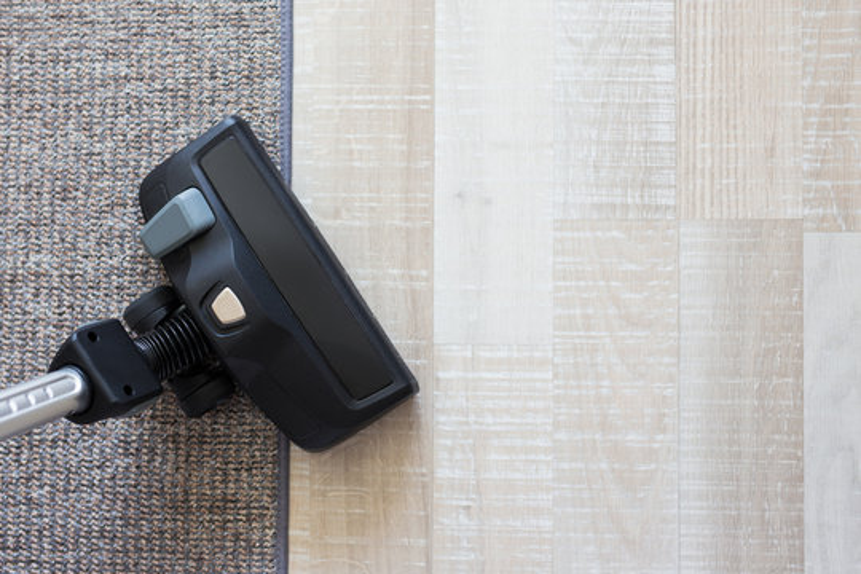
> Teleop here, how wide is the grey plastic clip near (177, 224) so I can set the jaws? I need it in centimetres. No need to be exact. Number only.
3
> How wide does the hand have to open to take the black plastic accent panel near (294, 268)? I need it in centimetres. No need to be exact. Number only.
4
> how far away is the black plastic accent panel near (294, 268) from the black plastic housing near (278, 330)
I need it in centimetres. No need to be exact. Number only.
5
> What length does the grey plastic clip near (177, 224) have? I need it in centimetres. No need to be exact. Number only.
6
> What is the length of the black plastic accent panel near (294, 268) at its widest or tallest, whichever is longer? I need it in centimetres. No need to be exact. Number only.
24
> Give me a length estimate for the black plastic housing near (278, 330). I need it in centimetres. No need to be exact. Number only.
27
